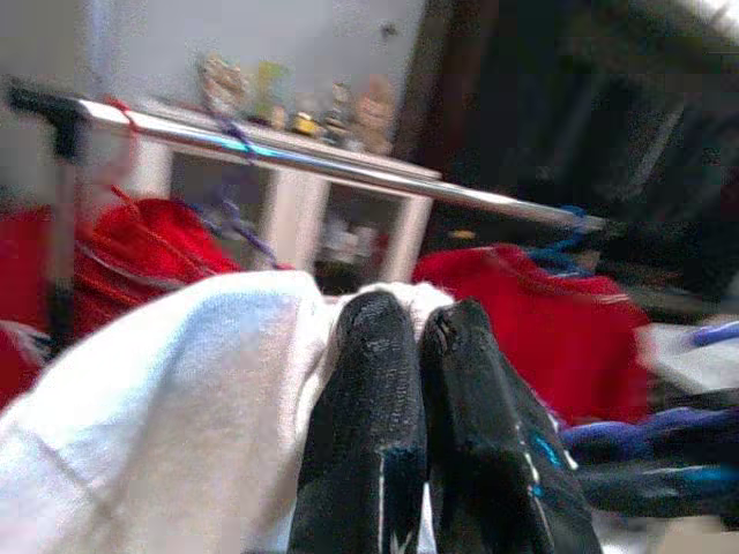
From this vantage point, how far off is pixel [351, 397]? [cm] Its depth is about 6.4 cm.
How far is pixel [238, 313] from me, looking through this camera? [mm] About 97 mm from the camera.
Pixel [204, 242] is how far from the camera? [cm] Somewhere near 53.4 cm.
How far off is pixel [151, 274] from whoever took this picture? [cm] It's about 45.8 cm away.
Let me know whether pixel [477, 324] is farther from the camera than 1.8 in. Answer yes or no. Yes
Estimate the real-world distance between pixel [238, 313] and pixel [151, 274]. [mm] Roughly 408 mm.
